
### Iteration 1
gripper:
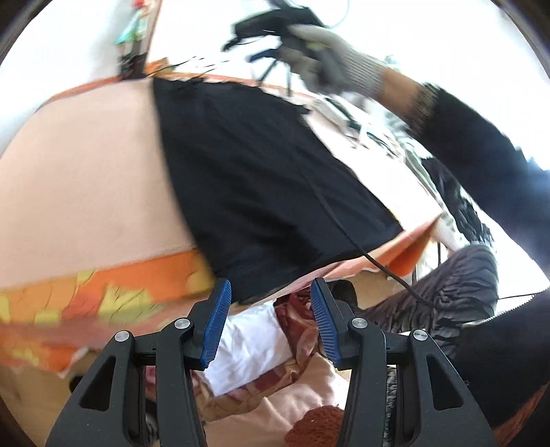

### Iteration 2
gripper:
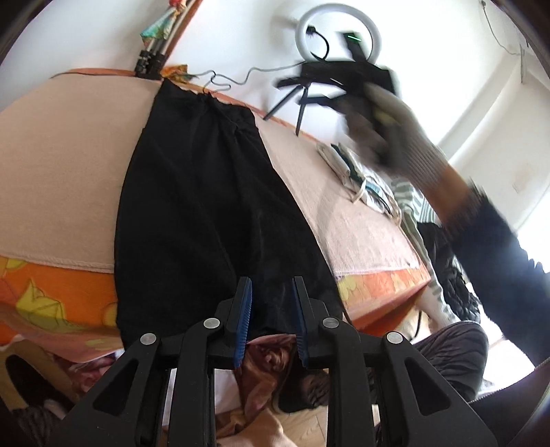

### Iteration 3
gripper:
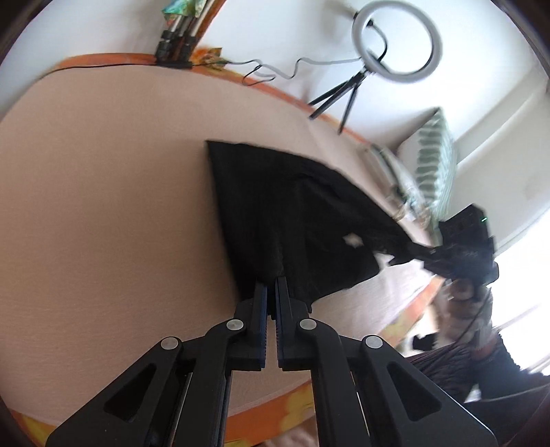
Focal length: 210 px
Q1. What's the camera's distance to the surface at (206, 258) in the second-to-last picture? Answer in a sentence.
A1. The camera is separated from the surface at (206, 258) in the second-to-last picture by 16.2 cm.

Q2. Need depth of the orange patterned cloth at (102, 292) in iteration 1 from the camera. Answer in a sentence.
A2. Relative to the camera, the orange patterned cloth at (102, 292) in iteration 1 sits at a depth of 12.7 cm.

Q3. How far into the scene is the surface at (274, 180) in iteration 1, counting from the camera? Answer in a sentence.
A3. The z-distance from the camera to the surface at (274, 180) in iteration 1 is 26.9 cm.

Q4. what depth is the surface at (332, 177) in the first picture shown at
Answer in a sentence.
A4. The camera sees the surface at (332, 177) in the first picture shown at a depth of 33.2 cm.

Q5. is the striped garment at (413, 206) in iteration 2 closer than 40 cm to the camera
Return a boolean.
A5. False

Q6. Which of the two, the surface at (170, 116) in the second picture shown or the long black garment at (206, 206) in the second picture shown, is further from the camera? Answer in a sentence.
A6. Between the long black garment at (206, 206) in the second picture shown and the surface at (170, 116) in the second picture shown, the one that lies farther from the camera is the surface at (170, 116) in the second picture shown.

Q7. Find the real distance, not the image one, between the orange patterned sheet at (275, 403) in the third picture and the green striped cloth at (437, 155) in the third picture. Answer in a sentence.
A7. Going straight from the orange patterned sheet at (275, 403) in the third picture to the green striped cloth at (437, 155) in the third picture covers 105.1 cm.

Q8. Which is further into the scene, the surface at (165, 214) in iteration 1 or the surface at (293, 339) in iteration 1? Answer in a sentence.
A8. Out of the surface at (165, 214) in iteration 1 and the surface at (293, 339) in iteration 1, the one further from the camera is the surface at (293, 339) in iteration 1.

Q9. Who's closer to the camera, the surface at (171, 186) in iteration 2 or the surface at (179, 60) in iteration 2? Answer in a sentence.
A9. In the comparison between the surface at (171, 186) in iteration 2 and the surface at (179, 60) in iteration 2, the closer to the camera is the surface at (171, 186) in iteration 2.

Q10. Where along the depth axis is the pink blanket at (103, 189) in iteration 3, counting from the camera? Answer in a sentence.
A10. The distance between the lens and the pink blanket at (103, 189) in iteration 3 is 14.0 cm.

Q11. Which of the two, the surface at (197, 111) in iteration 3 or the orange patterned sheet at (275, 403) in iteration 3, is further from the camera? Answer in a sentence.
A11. Checking the surface at (197, 111) in iteration 3 against the orange patterned sheet at (275, 403) in iteration 3, the farther from the camera turns out to be the surface at (197, 111) in iteration 3.

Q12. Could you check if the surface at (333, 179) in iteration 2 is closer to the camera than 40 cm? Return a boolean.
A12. False

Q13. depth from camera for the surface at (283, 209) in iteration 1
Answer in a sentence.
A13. Looking through the camera, the surface at (283, 209) in iteration 1 is about 24.5 cm away.

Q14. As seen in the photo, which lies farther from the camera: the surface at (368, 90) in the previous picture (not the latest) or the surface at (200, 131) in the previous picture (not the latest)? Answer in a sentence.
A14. Of the surface at (368, 90) in the previous picture (not the latest) and the surface at (200, 131) in the previous picture (not the latest), the more remote from the camera is the surface at (200, 131) in the previous picture (not the latest).

